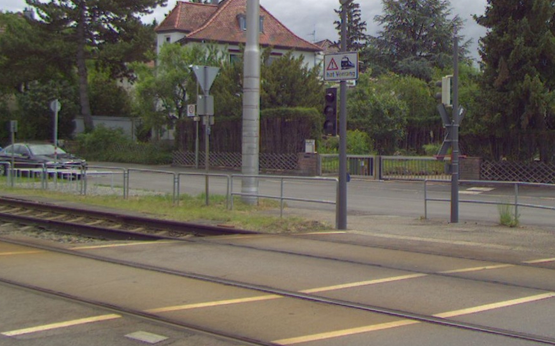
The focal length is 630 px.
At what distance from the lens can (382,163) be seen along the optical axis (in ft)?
96.6

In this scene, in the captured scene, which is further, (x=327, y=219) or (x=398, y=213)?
(x=398, y=213)

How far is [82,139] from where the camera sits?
3845 cm

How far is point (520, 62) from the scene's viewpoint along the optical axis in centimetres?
2106

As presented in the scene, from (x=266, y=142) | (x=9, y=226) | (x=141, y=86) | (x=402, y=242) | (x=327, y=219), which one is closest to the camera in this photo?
(x=402, y=242)

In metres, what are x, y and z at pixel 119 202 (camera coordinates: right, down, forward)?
(-3.82, 0.67, 15.80)

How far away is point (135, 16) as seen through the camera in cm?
4190

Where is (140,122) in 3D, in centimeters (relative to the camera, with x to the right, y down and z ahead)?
(-867, -314, 4134)

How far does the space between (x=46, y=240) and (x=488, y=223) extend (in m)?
7.86

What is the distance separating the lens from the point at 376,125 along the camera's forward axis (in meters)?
32.0

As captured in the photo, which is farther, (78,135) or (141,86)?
(78,135)

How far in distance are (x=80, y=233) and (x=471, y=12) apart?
61.1 feet

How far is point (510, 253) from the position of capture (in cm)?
837

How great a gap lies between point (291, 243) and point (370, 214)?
17.8 feet

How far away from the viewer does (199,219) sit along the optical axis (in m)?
11.5

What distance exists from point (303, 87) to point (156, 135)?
1153 centimetres

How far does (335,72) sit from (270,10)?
1294 inches

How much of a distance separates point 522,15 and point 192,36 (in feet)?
76.8

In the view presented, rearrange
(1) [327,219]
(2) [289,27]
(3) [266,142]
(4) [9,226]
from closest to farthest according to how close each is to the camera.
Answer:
1. (4) [9,226]
2. (1) [327,219]
3. (3) [266,142]
4. (2) [289,27]

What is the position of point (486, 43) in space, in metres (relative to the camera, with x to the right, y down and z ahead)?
(7.78, -4.65, 22.59)

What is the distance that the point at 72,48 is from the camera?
4567cm

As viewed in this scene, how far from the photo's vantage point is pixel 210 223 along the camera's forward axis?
11323 millimetres

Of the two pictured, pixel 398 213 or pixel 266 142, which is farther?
pixel 266 142
